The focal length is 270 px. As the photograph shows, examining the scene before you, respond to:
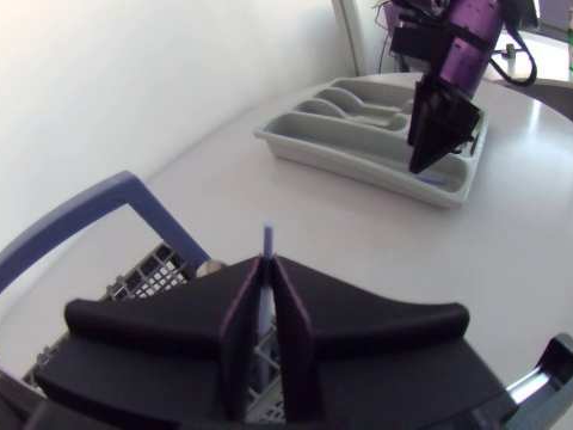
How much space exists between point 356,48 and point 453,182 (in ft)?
1.94

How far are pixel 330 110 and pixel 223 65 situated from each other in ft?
1.18

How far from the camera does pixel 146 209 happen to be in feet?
0.35

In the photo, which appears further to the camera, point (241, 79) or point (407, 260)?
point (241, 79)

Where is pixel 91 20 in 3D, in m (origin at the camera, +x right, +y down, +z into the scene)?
(-0.402, -0.400, 0.342)

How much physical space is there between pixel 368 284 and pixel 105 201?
243mm

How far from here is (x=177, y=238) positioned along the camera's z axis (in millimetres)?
121

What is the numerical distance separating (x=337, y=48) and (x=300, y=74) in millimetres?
309

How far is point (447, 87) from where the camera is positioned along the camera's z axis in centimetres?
19.6

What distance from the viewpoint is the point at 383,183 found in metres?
0.34

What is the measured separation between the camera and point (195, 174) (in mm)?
524

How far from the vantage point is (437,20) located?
0.18 m

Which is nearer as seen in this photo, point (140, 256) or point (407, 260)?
point (407, 260)

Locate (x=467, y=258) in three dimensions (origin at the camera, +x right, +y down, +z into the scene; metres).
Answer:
(0.194, 0.050, 0.242)

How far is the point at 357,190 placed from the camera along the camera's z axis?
367 mm

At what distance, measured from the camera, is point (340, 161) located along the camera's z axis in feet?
1.18

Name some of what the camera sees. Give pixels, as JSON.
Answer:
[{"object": "thin lilac stick-like utensil", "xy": [267, 243]}, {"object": "blue hoop handle", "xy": [166, 217]}]
